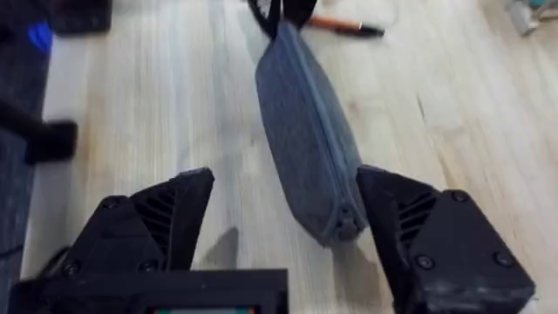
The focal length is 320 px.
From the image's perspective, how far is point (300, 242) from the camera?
33.1 cm

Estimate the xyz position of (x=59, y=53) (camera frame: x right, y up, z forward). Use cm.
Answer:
(-28.2, 12.5, 40.3)

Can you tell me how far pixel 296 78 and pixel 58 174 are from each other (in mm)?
277

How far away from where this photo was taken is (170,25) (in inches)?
16.72

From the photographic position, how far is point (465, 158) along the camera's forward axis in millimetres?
370

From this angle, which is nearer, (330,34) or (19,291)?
(19,291)

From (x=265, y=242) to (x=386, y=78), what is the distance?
25.1 centimetres

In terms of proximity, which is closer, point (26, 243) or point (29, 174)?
point (26, 243)

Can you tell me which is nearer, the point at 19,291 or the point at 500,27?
the point at 19,291

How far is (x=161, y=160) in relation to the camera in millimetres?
357

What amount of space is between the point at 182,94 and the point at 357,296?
29.8 cm

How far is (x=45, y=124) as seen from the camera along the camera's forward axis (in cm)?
33.9

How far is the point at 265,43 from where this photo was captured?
41.9 centimetres

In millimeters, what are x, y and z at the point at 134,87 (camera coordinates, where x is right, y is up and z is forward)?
(-181, 79, 389)

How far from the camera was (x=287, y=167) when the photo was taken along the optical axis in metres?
0.324

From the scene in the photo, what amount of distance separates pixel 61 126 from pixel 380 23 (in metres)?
0.418

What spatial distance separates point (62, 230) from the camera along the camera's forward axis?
32.6 cm

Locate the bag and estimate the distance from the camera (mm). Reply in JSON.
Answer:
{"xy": [307, 135], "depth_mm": 286}
